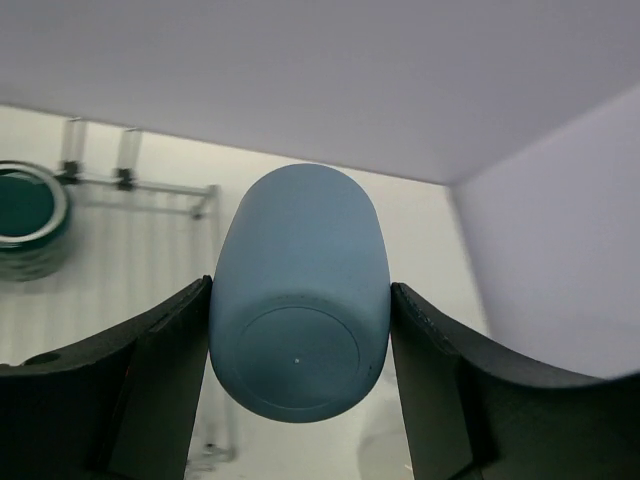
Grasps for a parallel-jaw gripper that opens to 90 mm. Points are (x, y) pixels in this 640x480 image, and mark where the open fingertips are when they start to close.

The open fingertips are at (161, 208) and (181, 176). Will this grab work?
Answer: Yes

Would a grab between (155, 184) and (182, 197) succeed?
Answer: No

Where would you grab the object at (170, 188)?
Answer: [[167, 178], [170, 203]]

